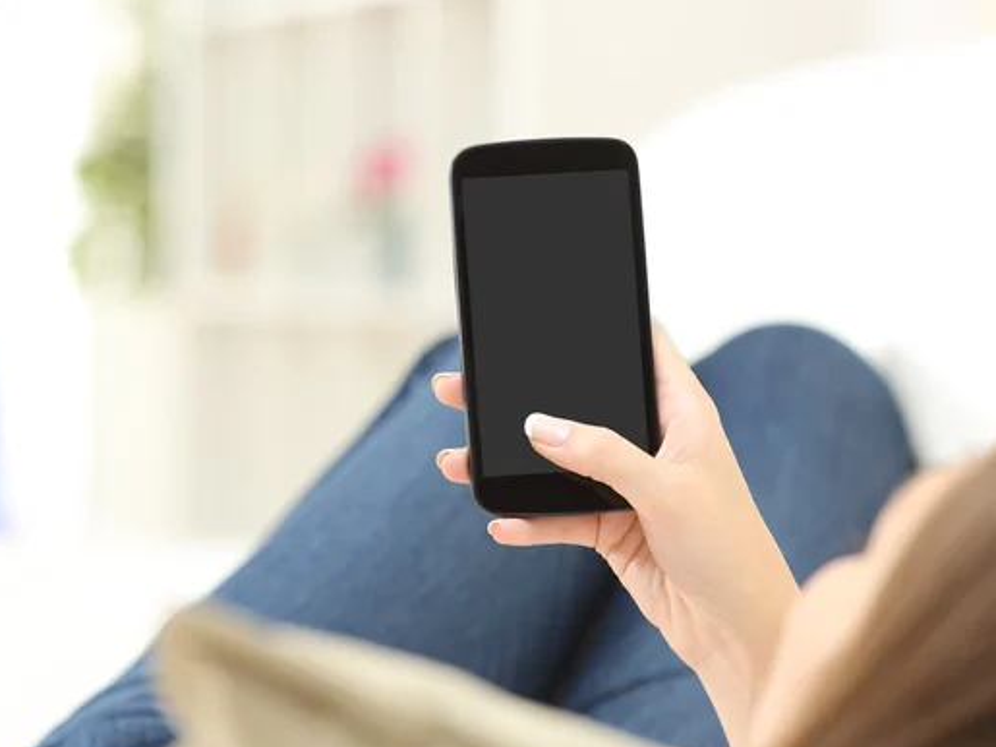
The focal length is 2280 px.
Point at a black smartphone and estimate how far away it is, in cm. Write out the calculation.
Pixel: (550, 314)
Endpoints: (550, 140), (550, 511)
Span in pixels = 511 - 140 = 371 px
True span ≈ 13.5 cm
Depth = focal length · true span / span in pixels = 2280 · 13.5 / 371 = 83.0 cm
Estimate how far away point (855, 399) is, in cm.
110.1
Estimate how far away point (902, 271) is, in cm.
113.7
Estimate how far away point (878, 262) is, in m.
1.149
